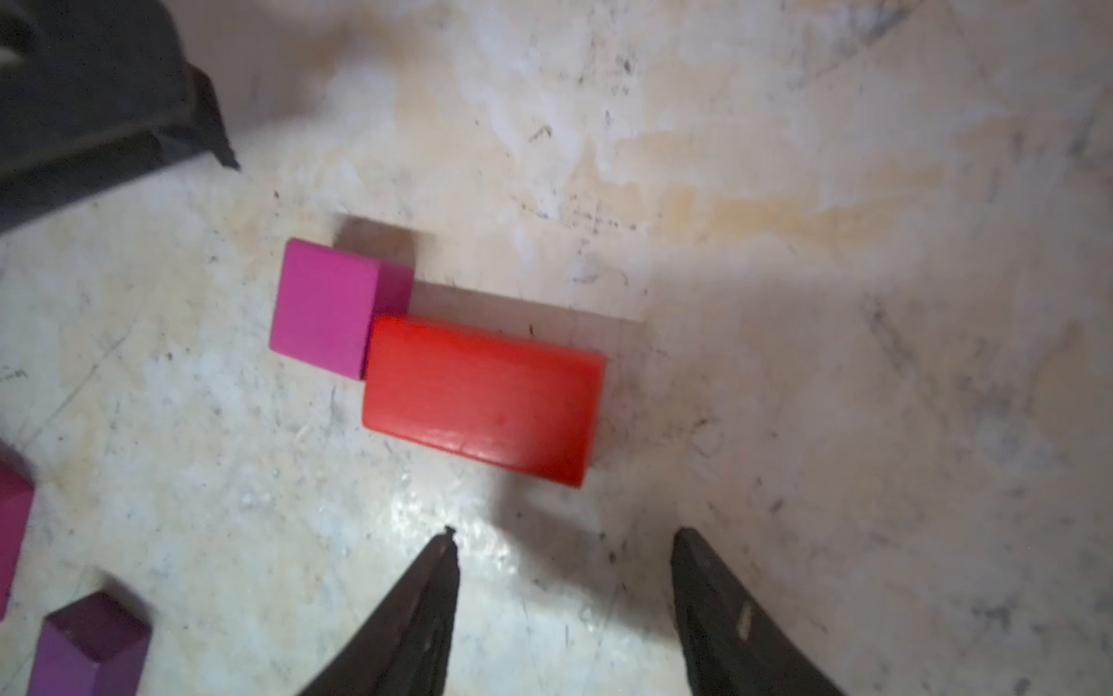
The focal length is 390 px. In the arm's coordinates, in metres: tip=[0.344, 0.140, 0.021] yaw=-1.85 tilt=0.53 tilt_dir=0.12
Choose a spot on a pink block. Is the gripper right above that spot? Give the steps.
Pink block: pixel (338, 288)
Going straight down, the gripper lands at: (569, 544)
Gap right in the picture ≈ -0.060 m
Gap up in the picture ≈ 0.064 m
Picture right, in the arm's axes = (cos(yaw), sin(yaw)) = (cos(-1.85), sin(-1.85)) = (-0.276, -0.961)
Picture up, in the arm's axes = (-sin(yaw), cos(yaw)) = (0.961, -0.276)
Move = gap right × picture right + gap up × picture up = -0.060 × (-0.276, -0.961) + 0.064 × (0.961, -0.276) = (0.078, 0.040) m
Target = tip + move = (0.344, 0.140) + (0.078, 0.040) = (0.422, 0.180) m
Length of the move = √(0.078² + 0.040²) = 0.088 m
Lined up (within 0.02 m)? 0.088 ≥ 0.02, so no
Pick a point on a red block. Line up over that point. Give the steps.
Red block: pixel (481, 395)
Going straight down, the gripper lands at: (569, 544)
Gap right in the picture ≈ -0.019 m
Gap up in the picture ≈ 0.038 m
Picture right, in the arm's axes = (cos(yaw), sin(yaw)) = (cos(-1.85), sin(-1.85)) = (-0.276, -0.961)
Picture up, in the arm's axes = (-sin(yaw), cos(yaw)) = (0.961, -0.276)
Move = gap right × picture right + gap up × picture up = -0.019 × (-0.276, -0.961) + 0.038 × (0.961, -0.276) = (0.042, 0.008) m
Target = tip + move = (0.344, 0.140) + (0.042, 0.008) = (0.386, 0.148) m
Length of the move = √(0.042² + 0.008²) = 0.043 m
Already lined up (within 0.02 m)? 0.043 ≥ 0.02, so no
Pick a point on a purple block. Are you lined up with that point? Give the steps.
Purple block: pixel (106, 665)
Going straight down, the gripper lands at: (569, 544)
Gap right in the picture ≈ -0.156 m
Gap up in the picture ≈ -0.051 m
Picture right, in the arm's axes = (cos(yaw), sin(yaw)) = (cos(-1.85), sin(-1.85)) = (-0.276, -0.961)
Picture up, in the arm's axes = (-sin(yaw), cos(yaw)) = (0.961, -0.276)
Move = gap right × picture right + gap up × picture up = -0.156 × (-0.276, -0.961) + (-0.051) × (0.961, -0.276) = (-0.006, 0.164) m
Target = tip + move = (0.344, 0.140) + (-0.006, 0.164) = (0.338, 0.304) m
Length of the move = √((-0.006)² + 0.164²) = 0.164 m
Lined up (within 0.02 m)? 0.164 ≥ 0.02, so no
